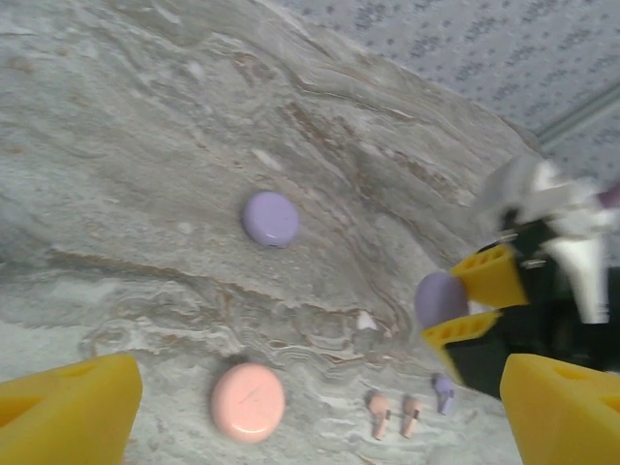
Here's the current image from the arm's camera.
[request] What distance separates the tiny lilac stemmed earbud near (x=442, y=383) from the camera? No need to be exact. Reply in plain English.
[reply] The distance between the lens and the tiny lilac stemmed earbud near (x=442, y=383) is 0.37m.
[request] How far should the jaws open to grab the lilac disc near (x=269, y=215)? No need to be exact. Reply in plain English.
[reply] The true width of the lilac disc near (x=269, y=215) is 0.05m.
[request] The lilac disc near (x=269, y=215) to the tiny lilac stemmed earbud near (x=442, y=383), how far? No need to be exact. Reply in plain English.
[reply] From the lilac disc near (x=269, y=215) to the tiny lilac stemmed earbud near (x=442, y=383) it is 0.23m.
